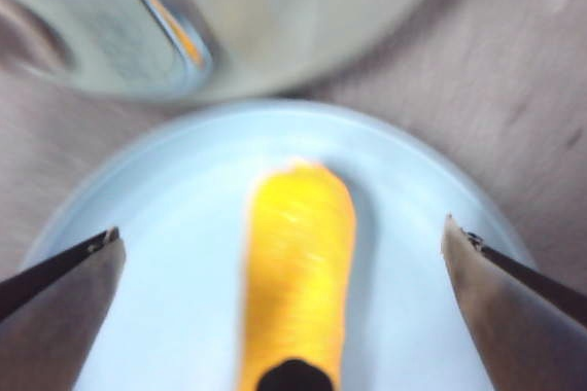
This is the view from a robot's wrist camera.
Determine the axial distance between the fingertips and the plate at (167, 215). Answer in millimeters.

Roughly 70 millimeters

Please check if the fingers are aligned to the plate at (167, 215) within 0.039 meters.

No

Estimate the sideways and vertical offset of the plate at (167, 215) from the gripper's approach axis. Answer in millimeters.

54 millimeters left, then 31 millimeters down

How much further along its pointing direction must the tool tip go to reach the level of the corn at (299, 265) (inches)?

Roughly 1.0 inches

